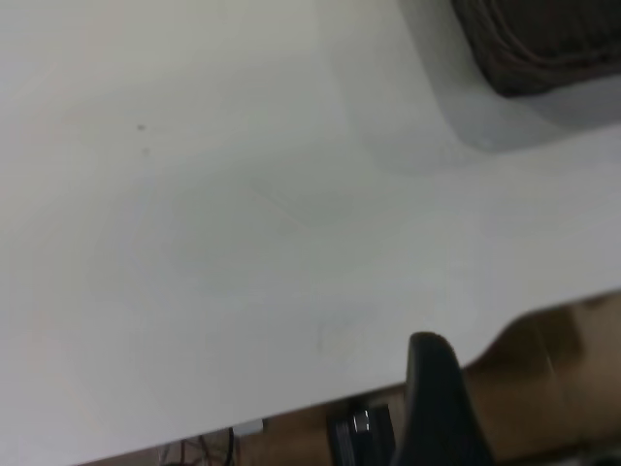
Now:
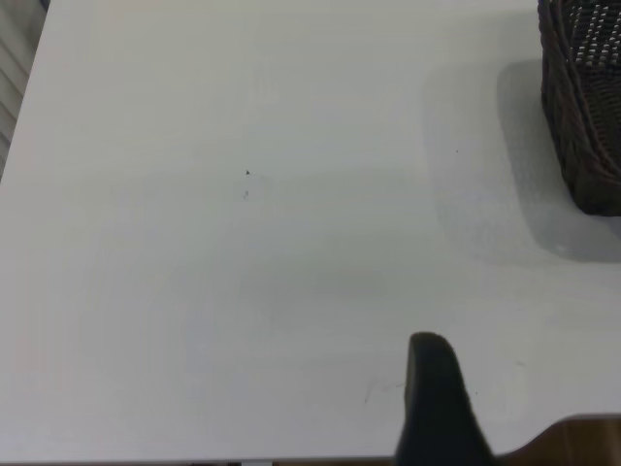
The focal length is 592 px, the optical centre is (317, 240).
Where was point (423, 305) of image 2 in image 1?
[357, 233]
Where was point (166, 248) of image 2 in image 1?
[70, 232]
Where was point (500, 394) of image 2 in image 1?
[449, 306]
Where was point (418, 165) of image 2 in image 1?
[322, 79]
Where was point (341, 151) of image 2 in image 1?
[236, 81]
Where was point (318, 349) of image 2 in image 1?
[261, 304]
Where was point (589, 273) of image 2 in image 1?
[516, 160]
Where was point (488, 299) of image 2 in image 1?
[421, 211]
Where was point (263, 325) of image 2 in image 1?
[197, 293]
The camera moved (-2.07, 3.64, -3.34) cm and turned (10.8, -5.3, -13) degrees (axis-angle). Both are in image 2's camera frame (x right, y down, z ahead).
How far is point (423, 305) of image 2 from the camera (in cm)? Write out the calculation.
Same point in image 1: (357, 233)
Lens distortion: small
Corrected for the turn = (357, 233) rotated by (-10.8, 5.3, 13) degrees = (401, 361)
Disparity in y = 361 - 305 = 56 px
Pixels from centre = 361 - 240 = 121 px
Depth = (focal length · move down - pixels from centre · move ahead) / disparity = (592 · 3.64 - 121 · (-3.34)) / 56 = (2154.88 - (-404.14)) / 56 = 2559.02 / 56 = 45.7 cm
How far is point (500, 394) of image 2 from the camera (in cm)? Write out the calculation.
Same point in image 1: (449, 306)
Lens distortion: small
Corrected for the turn = (449, 306) rotated by (-10.8, 5.3, 13) degrees = (482, 462)
Disparity in y = 462 - 394 = 68 px
Pixels from centre = 462 - 240 = 222 px
Depth = (focal length · move down - pixels from centre · move ahead) / disparity = (592 · 3.64 - 222 · (-3.34)) / 68 = (2154.88 - (-741.48)) / 68 = 2896.36 / 68 = 42.6 cm
